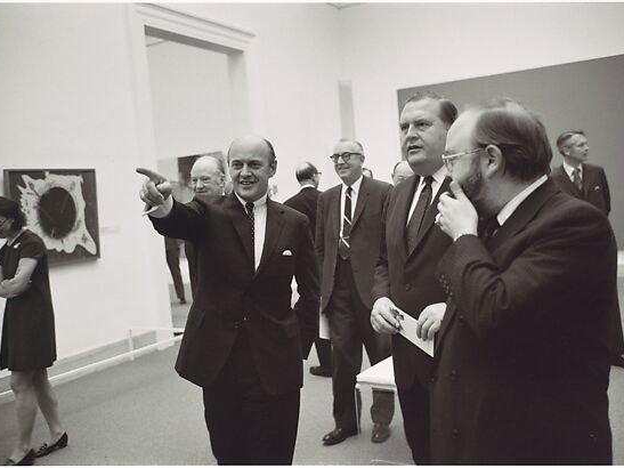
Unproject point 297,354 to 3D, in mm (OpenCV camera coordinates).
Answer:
(-56, 458, 2172)

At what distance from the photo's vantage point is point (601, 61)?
307 inches

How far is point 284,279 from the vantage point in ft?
7.03

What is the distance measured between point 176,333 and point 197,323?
401 centimetres

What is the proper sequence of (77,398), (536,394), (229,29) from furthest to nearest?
(229,29) > (77,398) > (536,394)

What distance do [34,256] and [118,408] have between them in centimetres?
148

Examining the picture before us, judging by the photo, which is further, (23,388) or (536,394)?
(23,388)

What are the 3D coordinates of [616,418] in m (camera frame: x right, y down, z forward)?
(1.75, 1.06, 3.28)

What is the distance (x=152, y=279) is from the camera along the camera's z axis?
5776 mm

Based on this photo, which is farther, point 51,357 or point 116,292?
point 116,292

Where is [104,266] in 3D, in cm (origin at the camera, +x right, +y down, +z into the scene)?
(-195, 31, 535)

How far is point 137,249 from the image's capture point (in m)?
5.68

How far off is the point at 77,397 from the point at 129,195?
6.64 ft

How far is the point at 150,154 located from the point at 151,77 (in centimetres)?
475

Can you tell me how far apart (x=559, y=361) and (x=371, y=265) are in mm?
2310

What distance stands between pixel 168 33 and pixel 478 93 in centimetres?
470

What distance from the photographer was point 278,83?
796 cm

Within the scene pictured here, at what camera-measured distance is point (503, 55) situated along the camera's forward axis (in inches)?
333

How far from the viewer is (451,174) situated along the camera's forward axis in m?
1.35

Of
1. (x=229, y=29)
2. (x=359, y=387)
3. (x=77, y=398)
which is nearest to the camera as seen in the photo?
(x=359, y=387)

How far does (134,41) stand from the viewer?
5581mm

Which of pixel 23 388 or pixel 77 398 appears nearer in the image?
pixel 23 388

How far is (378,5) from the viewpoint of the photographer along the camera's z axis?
9.23 meters
